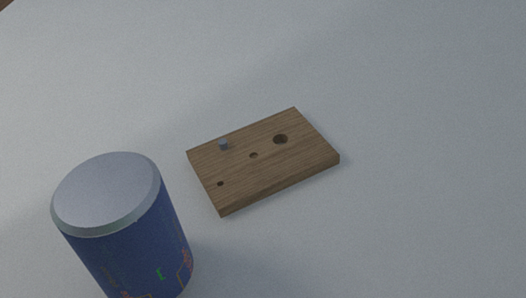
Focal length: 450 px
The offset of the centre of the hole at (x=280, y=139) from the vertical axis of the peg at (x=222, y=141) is 5.8 centimeters.
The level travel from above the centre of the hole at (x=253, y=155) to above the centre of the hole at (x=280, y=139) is 3.4 centimeters.
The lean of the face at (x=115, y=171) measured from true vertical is 90 deg.
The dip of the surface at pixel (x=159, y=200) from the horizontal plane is 90 deg.
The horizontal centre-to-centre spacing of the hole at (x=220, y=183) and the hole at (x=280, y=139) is 7.9 centimeters.
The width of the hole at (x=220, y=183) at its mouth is 0.7 centimeters.
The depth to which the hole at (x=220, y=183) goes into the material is 0.5 centimeters.
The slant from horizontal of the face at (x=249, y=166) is 0 deg.
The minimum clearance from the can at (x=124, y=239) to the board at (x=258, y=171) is 3.9 centimeters.
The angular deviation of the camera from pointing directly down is 46 deg.
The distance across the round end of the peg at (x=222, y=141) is 0.9 centimeters.
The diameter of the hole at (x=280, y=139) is 1.6 centimeters.
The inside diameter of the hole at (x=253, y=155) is 0.9 centimeters.
